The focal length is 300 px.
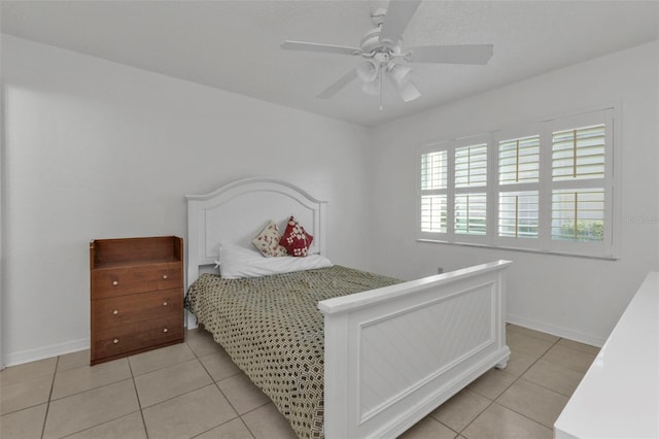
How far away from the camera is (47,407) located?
1804 millimetres

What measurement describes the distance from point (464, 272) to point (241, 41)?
90.7 inches

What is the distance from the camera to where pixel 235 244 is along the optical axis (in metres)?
3.25

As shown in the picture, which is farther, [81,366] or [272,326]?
[81,366]

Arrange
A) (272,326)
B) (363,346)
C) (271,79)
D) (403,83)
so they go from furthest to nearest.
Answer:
1. (271,79)
2. (403,83)
3. (272,326)
4. (363,346)

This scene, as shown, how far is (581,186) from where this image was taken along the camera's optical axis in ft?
8.79

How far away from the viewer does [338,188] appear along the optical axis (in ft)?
14.3

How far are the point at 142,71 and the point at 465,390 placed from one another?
3715mm

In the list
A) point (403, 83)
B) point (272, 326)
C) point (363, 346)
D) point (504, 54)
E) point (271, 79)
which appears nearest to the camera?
point (363, 346)

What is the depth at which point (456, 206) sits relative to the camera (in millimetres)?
3623

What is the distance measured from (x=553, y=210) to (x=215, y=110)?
3.50 metres

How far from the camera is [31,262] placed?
237cm

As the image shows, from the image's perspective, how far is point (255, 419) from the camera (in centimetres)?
172

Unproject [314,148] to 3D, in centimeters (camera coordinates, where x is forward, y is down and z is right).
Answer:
(407, -94, -20)

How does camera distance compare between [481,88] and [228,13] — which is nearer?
[228,13]

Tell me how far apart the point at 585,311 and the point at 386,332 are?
92.6 inches

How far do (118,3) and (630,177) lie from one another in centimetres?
393

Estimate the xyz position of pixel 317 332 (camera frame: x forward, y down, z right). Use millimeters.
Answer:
(1642, 607, -64)

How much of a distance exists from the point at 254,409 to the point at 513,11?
295 centimetres

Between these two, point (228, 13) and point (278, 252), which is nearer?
point (228, 13)

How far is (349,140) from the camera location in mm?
4461

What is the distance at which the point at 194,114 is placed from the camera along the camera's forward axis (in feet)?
10.2

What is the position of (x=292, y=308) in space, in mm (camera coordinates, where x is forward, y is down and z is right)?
(2037, 595, -244)
